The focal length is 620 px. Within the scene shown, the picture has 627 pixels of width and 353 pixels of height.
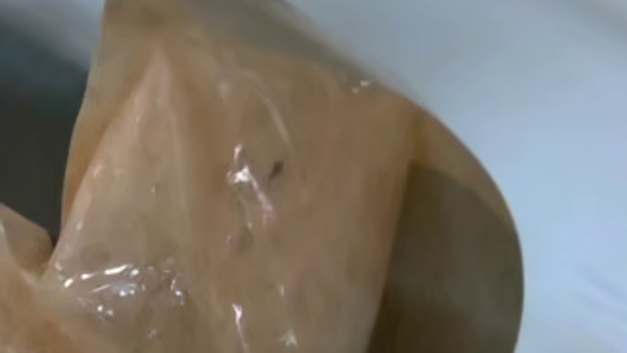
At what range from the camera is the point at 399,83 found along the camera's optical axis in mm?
413

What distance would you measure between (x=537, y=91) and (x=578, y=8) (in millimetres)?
53

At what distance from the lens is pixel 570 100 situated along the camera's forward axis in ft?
1.132

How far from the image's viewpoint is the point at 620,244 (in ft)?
1.247

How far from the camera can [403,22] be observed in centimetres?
38.3

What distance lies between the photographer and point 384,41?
0.401 m

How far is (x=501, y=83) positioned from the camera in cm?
36.5

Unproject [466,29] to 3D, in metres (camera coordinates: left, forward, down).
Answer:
(-0.088, 0.359, -0.084)

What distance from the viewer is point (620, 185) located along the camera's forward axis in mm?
356

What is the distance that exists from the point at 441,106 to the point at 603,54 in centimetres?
10.7

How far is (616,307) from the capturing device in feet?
1.352

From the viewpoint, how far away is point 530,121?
0.368 meters

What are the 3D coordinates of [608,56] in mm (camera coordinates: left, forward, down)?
(-150, 319, -61)

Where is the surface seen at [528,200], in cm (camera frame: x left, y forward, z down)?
(-13.9, 40.4, 1.6)

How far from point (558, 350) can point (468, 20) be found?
10.63 inches

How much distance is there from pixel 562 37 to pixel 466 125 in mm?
89
